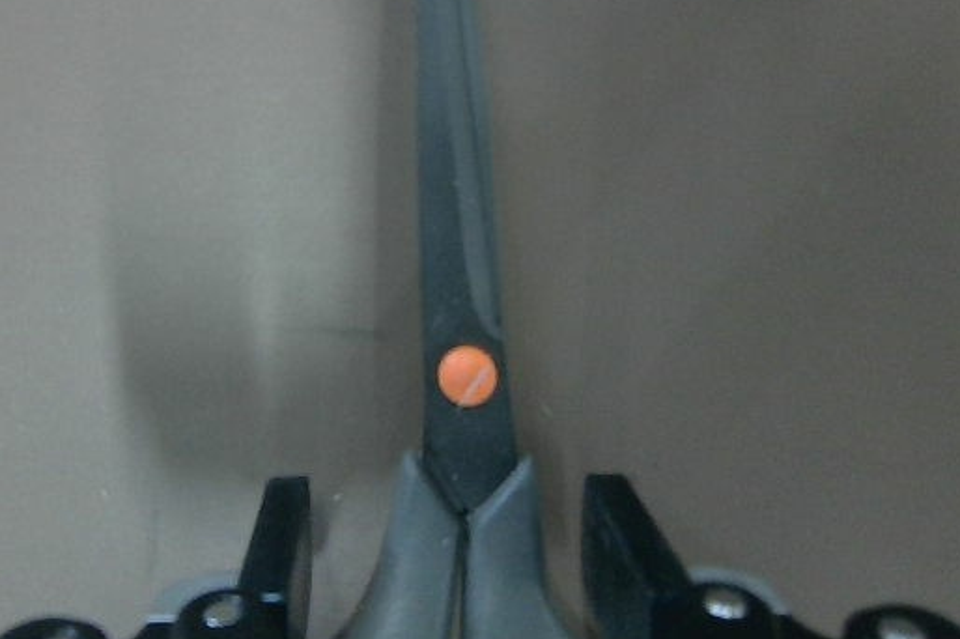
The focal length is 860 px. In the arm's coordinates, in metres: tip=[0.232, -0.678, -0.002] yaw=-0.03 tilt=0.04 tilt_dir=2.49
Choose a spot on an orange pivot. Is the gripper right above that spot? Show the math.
Orange pivot: pixel (467, 370)
Going straight down, the gripper lands at: (445, 524)
Offset right in the image ≈ 0.004 m
Offset up in the image ≈ 0.032 m
Image right, in the arm's axes = (cos(yaw), sin(yaw)) = (cos(-0.03), sin(-0.03)) = (1.000, -0.030)
Image up, in the arm's axes = (-sin(yaw), cos(yaw)) = (0.030, 1.000)
Move = offset right · image right + offset up · image up = 0.004 · (1.000, -0.030) + 0.032 · (0.030, 1.000) = (0.005, 0.032) m
Goal = tip + move = (0.232, -0.678) + (0.005, 0.032) = (0.237, -0.646) m
Length of the move = √(0.005² + 0.032²) = 0.032 m
Lined up (within 0.02 m)? 0.032 ≥ 0.02, so no
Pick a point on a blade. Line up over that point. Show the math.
Blade: pixel (467, 434)
Going straight down, the gripper lands at: (445, 524)
Offset right in the image ≈ 0.004 m
Offset up in the image ≈ 0.021 m
Image right, in the arm's axes = (cos(yaw), sin(yaw)) = (cos(-0.03), sin(-0.03)) = (1.000, -0.030)
Image up, in the arm's axes = (-sin(yaw), cos(yaw)) = (0.030, 1.000)
Move = offset right · image right + offset up · image up = 0.004 · (1.000, -0.030) + 0.021 · (0.030, 1.000) = (0.005, 0.021) m
Goal = tip + move = (0.232, -0.678) + (0.005, 0.021) = (0.237, -0.657) m
Length of the move = √(0.005² + 0.021²) = 0.022 m
Lined up to begin with (within 0.02 m)? 0.022 ≥ 0.02, so no
